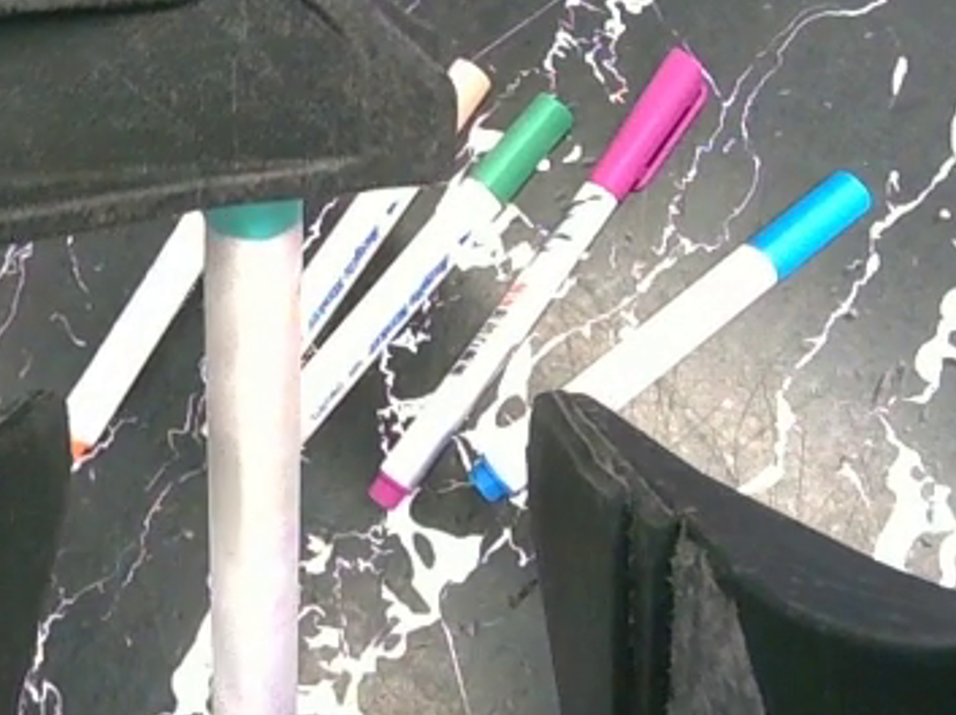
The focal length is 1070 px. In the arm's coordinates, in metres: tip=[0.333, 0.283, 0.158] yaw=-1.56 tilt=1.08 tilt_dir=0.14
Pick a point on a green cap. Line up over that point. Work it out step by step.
Green cap: pixel (545, 123)
Where the gripper would land: (298, 409)
Error right in the image ≈ 0.034 m
Error up in the image ≈ 0.084 m
Image right, in the arm's axes = (cos(yaw), sin(yaw)) = (cos(-1.56), sin(-1.56)) = (0.011, -1.000)
Image up, in the arm's axes = (-sin(yaw), cos(yaw)) = (1.000, 0.011)
Move = error right × image right + error up × image up = 0.034 × (0.011, -1.000) + 0.084 × (1.000, 0.011) = (0.084, -0.033) m
New position = tip + move = (0.333, 0.283) + (0.084, -0.033) = (0.417, 0.250) m
Length of the move = √(0.084² + (-0.033)²) = 0.090 m
Lined up to begin with (within 0.02 m)? 0.090 ≥ 0.02, so no
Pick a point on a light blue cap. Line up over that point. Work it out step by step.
Light blue cap: pixel (838, 199)
Where the gripper would land: (298, 409)
Error right in the image ≈ 0.105 m
Error up in the image ≈ 0.060 m
Image right, in the arm's axes = (cos(yaw), sin(yaw)) = (cos(-1.56), sin(-1.56)) = (0.011, -1.000)
Image up, in the arm's axes = (-sin(yaw), cos(yaw)) = (1.000, 0.011)
Move = error right × image right + error up × image up = 0.105 × (0.011, -1.000) + 0.060 × (1.000, 0.011) = (0.061, -0.104) m
New position = tip + move = (0.333, 0.283) + (0.061, -0.104) = (0.394, 0.179) m
Length of the move = √(0.061² + (-0.104)²) = 0.121 m
Lined up to begin with (within 0.02 m)? 0.121 ≥ 0.02, so no
